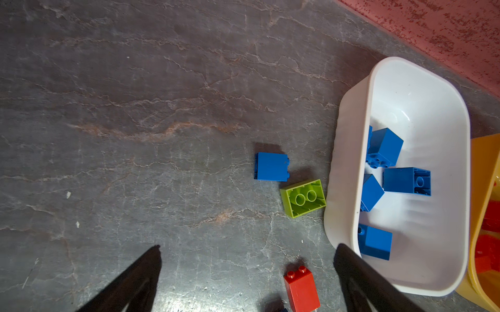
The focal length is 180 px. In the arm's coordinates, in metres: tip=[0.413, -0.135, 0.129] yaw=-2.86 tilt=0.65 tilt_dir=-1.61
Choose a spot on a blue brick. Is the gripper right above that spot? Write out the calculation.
Blue brick: at (403, 180)
Going straight down, the gripper lands at: (222, 215)
Gap right in the image ≈ 0.236 m
Gap up in the image ≈ 0.039 m
Image right, in the arm's axes = (cos(yaw), sin(yaw)) = (cos(-2.86), sin(-2.86)) = (-0.961, -0.278)
Image up, in the arm's axes = (-sin(yaw), cos(yaw)) = (0.278, -0.961)
Move = gap right × image right + gap up × image up = 0.236 × (-0.961, -0.278) + 0.039 × (0.278, -0.961) = (-0.216, -0.103) m
New position = tip + move = (0.413, -0.135) + (-0.216, -0.103) = (0.197, -0.238) m
Distance to move = √((-0.216)² + (-0.103)²) = 0.239 m
Lined up (within 0.02 m)? 0.239 ≥ 0.02, so no
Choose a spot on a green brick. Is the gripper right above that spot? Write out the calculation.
Green brick: at (302, 196)
Going straight down, the gripper lands at: (222, 215)
Gap right in the image ≈ 0.093 m
Gap up in the image ≈ 0.021 m
Image right, in the arm's axes = (cos(yaw), sin(yaw)) = (cos(-2.86), sin(-2.86)) = (-0.961, -0.278)
Image up, in the arm's axes = (-sin(yaw), cos(yaw)) = (0.278, -0.961)
Move = gap right × image right + gap up × image up = 0.093 × (-0.961, -0.278) + 0.021 × (0.278, -0.961) = (-0.084, -0.046) m
New position = tip + move = (0.413, -0.135) + (-0.084, -0.046) = (0.329, -0.181) m
Distance to move = √((-0.084)² + (-0.046)²) = 0.096 m
Lined up (within 0.02 m)? 0.096 ≥ 0.02, so no
